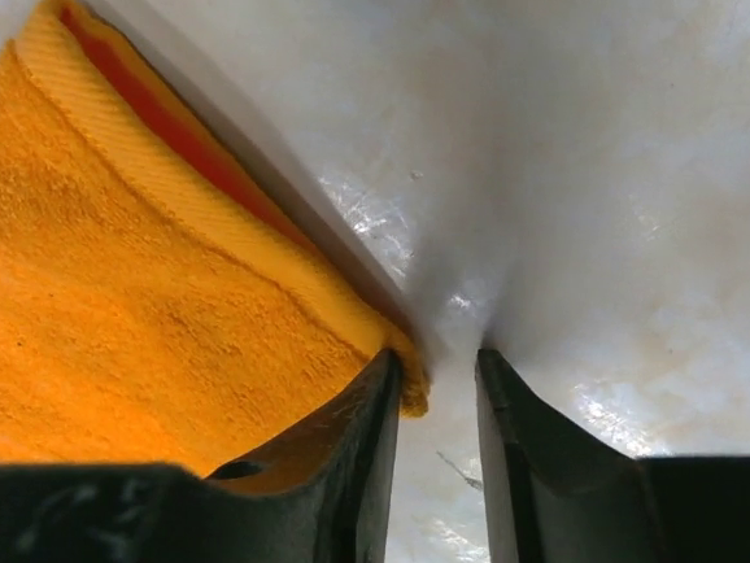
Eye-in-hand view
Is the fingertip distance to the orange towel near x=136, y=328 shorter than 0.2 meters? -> yes
